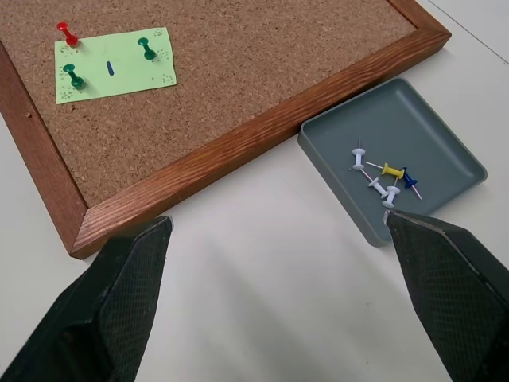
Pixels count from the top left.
Would swinging the camera left bring the green note closer to the middle of the image?
yes
Does the right side of the frame lie nearer to the green note than the left side does?
no
Splitting the picture with one vertical line so the green pushpin seen at column 149, row 55 and the red pushpin seen at column 71, row 40 land on different sides, which side gets the red pushpin seen at column 71, row 40: left or right?
left
Which direction, as seen by the camera, would carry the green pushpin seen at column 149, row 55 toward the red pushpin seen at column 71, row 40 rather than away from it: right or left?
left
